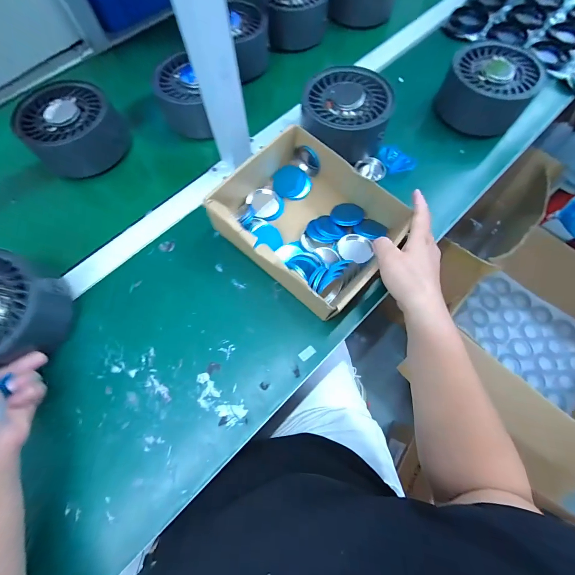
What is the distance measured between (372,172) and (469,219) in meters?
0.803

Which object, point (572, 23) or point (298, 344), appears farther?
point (572, 23)

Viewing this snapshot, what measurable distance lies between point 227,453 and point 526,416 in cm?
82.3

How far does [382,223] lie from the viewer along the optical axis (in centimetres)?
41.4

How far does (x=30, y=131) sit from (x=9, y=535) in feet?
1.642

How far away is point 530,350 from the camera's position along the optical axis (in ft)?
3.558

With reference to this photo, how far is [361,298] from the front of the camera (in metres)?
0.388

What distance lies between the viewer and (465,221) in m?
1.082

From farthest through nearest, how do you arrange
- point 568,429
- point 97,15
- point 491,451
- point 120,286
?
point 568,429, point 97,15, point 120,286, point 491,451

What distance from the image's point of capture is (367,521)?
200 mm

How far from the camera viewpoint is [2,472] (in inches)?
10.51

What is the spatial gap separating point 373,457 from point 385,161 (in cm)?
46.3

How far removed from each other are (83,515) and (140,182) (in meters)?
0.514

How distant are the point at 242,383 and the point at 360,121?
1.322ft

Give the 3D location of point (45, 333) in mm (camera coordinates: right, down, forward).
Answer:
(-302, 58, 358)

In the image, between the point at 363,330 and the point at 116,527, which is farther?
the point at 363,330

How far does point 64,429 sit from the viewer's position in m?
0.336

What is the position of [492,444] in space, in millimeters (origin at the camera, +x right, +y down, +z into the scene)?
(201, 154, 281)

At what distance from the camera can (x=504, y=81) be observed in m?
0.448

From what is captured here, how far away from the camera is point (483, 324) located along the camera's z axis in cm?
108.2

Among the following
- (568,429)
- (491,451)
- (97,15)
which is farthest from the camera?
(568,429)

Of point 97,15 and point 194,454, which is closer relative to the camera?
point 194,454

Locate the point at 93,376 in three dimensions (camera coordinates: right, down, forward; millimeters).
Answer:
(-241, 111, 358)
